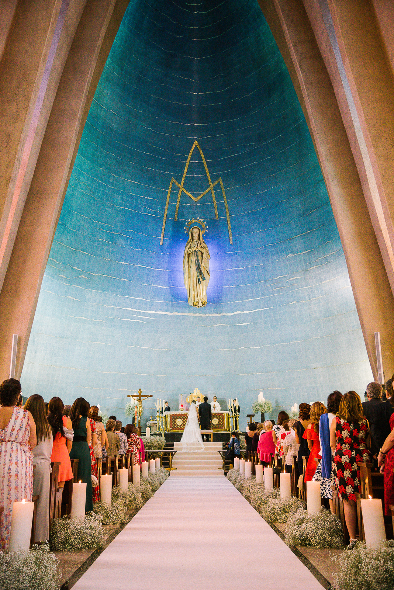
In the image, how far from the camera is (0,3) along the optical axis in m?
7.02

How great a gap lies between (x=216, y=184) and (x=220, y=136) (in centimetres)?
176

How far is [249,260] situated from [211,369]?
4197 millimetres

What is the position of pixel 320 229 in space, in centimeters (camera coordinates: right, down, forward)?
(375, -199, 1455)

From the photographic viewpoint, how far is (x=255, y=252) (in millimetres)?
17234

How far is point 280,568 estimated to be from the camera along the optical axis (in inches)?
134

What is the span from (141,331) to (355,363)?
7627mm

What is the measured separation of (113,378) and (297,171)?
9.18 m

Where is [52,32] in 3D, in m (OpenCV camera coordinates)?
(-2.32, -4.23, 7.70)

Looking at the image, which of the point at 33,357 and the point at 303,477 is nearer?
the point at 303,477

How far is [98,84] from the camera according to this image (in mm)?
15008

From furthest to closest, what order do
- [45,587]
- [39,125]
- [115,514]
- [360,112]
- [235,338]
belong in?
[235,338] > [39,125] > [360,112] > [115,514] > [45,587]

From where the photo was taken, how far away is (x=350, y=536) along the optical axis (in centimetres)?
380

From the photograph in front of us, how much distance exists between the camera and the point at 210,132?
1792 centimetres

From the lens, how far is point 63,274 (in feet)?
48.4

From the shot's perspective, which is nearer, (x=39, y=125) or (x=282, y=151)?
(x=39, y=125)

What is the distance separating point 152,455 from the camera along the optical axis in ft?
40.1

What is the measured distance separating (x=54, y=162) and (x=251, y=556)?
29.1 feet

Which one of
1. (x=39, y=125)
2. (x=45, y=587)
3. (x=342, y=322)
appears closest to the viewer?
(x=45, y=587)

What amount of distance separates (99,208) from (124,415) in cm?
701

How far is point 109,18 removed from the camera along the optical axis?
39.9 feet

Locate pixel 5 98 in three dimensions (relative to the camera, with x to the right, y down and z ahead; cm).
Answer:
(-281, -288, 699)

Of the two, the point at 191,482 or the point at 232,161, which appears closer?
the point at 191,482
